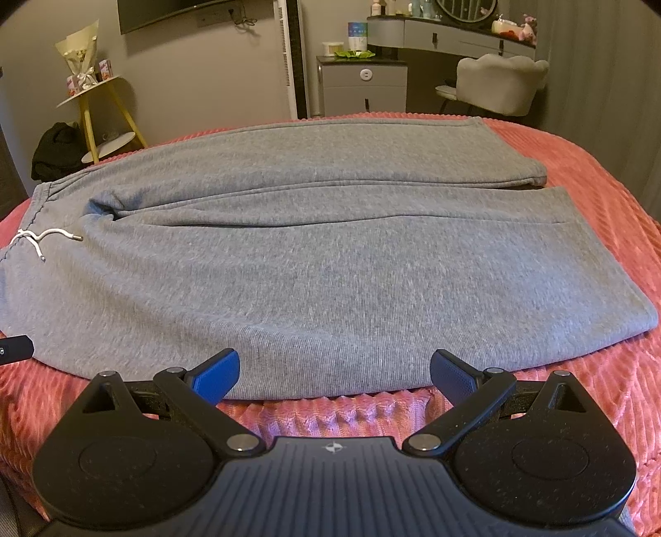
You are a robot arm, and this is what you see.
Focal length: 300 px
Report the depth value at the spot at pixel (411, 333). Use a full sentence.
The distance between the lens and the spot at pixel (411, 333) is 20.7 cm.
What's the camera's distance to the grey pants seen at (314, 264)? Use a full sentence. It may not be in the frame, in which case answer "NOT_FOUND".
From the viewpoint of this photo, the grey pants seen at (314, 264) is 25.4 cm away.
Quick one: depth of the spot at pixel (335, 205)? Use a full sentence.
The depth of the spot at pixel (335, 205) is 29.5 cm.
